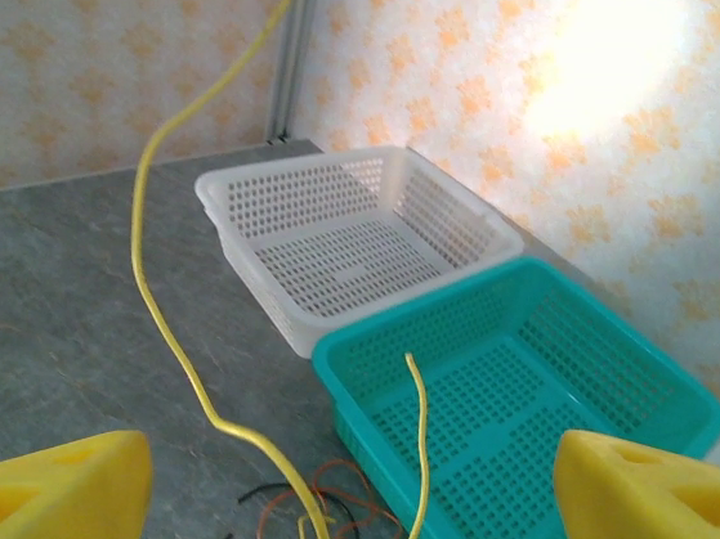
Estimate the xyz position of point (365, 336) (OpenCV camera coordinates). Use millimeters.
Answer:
(5, 61, 464)

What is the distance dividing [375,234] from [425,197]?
0.092 meters

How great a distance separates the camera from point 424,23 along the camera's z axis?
684 millimetres

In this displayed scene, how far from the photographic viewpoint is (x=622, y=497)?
0.239 ft

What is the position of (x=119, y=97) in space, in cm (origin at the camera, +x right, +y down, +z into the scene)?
(-35.8, -25.6, 73.5)

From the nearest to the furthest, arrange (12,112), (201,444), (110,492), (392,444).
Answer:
(110,492), (201,444), (392,444), (12,112)

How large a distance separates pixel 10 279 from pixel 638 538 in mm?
622

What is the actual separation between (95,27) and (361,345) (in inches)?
22.05

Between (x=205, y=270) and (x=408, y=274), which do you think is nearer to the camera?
(x=205, y=270)

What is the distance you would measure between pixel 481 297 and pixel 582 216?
0.162m

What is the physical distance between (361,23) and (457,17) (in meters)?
0.180

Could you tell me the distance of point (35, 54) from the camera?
24.78 inches

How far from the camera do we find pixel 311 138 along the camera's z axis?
929mm

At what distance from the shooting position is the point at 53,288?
1.764 ft

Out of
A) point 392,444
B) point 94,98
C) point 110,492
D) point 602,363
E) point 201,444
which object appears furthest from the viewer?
point 94,98

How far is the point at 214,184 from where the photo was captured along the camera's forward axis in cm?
57.9

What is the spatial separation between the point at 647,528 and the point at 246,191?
595 millimetres

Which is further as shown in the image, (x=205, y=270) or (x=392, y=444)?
(x=205, y=270)

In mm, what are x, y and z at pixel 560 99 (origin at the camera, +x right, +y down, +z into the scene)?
(232, -197, 581)

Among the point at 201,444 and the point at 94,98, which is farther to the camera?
the point at 94,98

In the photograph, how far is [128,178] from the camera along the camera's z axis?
28.03 inches

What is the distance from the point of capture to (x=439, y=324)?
1.776 feet

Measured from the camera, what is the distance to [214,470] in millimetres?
437
